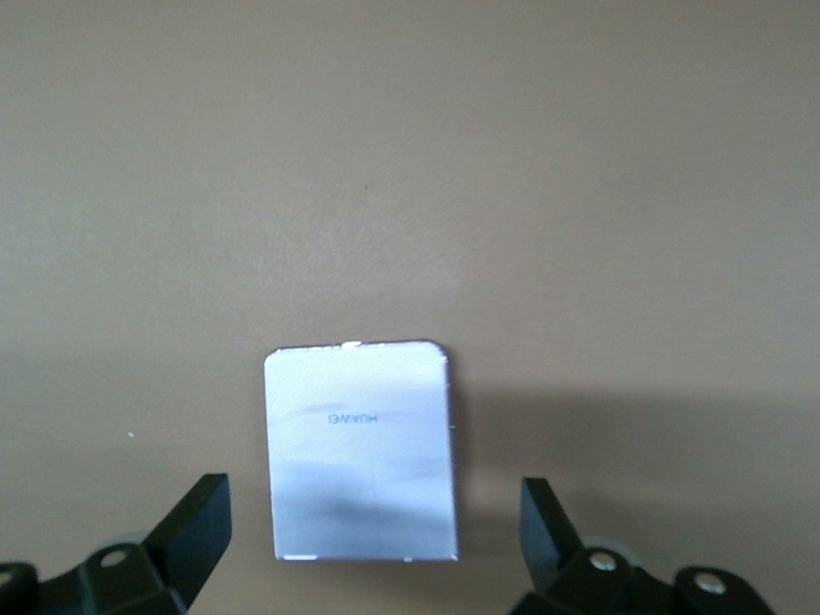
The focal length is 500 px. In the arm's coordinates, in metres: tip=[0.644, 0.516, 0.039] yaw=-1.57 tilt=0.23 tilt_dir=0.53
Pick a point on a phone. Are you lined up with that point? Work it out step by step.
Phone: at (360, 449)
Going straight down, the gripper lands at: (394, 468)
Error right in the image ≈ -0.013 m
Error up in the image ≈ 0.008 m
Image right, in the arm's axes = (cos(yaw), sin(yaw)) = (cos(-1.57), sin(-1.57)) = (0.001, -1.000)
Image up, in the arm's axes = (-sin(yaw), cos(yaw)) = (1.000, 0.001)
Move = error right · image right + error up · image up = -0.013 · (0.001, -1.000) + 0.008 · (1.000, 0.001) = (0.008, 0.013) m
New position = tip + move = (0.644, 0.516) + (0.008, 0.013) = (0.652, 0.529) m
Length of the move = √(0.008² + 0.013²) = 0.015 m
Lined up (within 0.02 m)? 0.015 < 0.02, so yes
